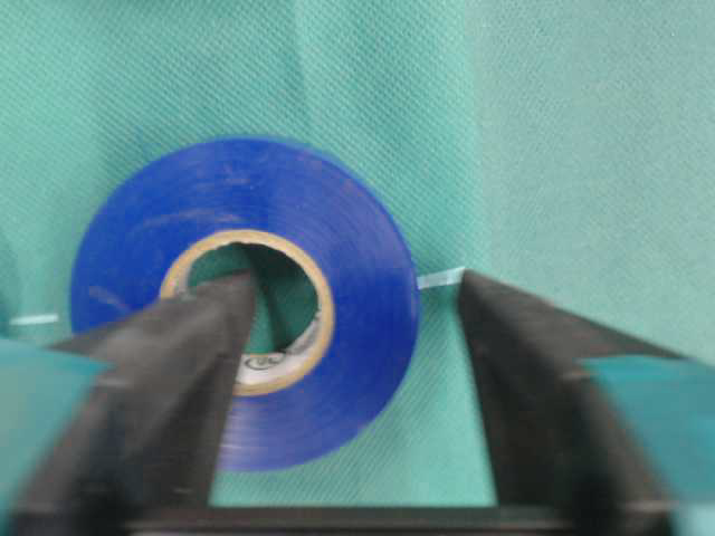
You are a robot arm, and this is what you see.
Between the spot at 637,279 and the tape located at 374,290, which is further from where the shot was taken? spot at 637,279
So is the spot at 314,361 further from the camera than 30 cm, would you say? no
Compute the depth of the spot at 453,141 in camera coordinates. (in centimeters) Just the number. 17.0
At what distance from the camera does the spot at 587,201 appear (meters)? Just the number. 0.178
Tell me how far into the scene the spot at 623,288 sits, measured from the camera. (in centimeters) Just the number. 18.5
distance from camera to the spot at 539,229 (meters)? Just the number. 0.179
